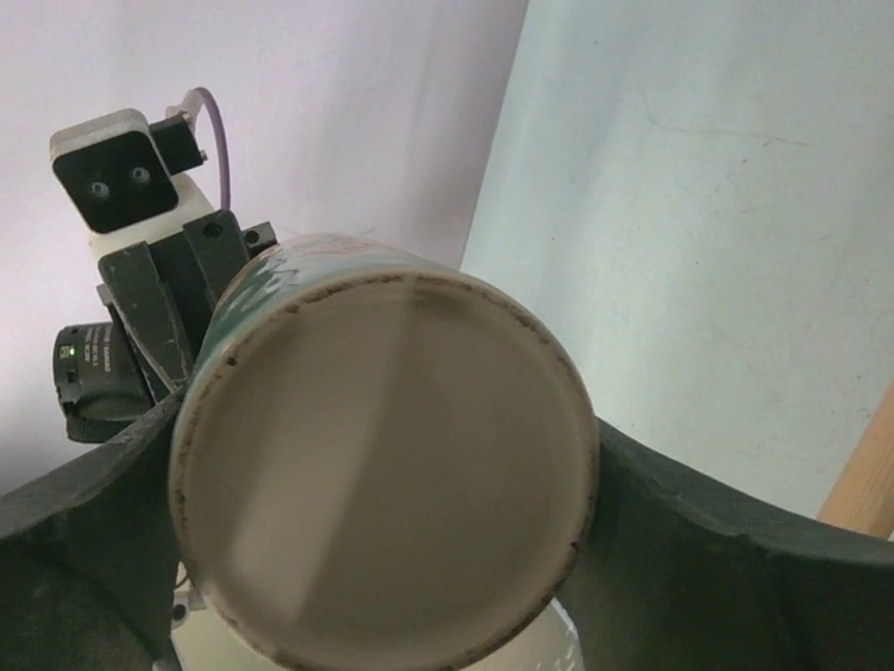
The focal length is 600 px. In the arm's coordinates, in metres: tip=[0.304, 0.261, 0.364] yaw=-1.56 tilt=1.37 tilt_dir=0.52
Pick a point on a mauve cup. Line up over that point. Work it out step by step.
Mauve cup: pixel (386, 453)
Where the gripper would land: right of the image
Offset right in the image ~ 0.047 m (measured in the arm's xy plane; from this camera angle, the point appears left of the landing spot)
Offset up in the image ~ -0.010 m
Image right, in the arm's axes = (cos(yaw), sin(yaw)) = (cos(-1.56), sin(-1.56)) = (0.011, -1.000)
Image up, in the arm's axes = (-sin(yaw), cos(yaw)) = (1.000, 0.011)
Move = offset right * image right + offset up * image up = 0.047 * (0.011, -1.000) + (-0.010) * (1.000, 0.011) = (-0.009, -0.047) m
Target = tip + move = (0.304, 0.261) + (-0.009, -0.047) = (0.295, 0.214) m
Length of the move = sqrt((-0.009)**2 + (-0.047)**2) = 0.048 m
Lined up before the move (within 0.02 m)? 0.048 >= 0.02, so no
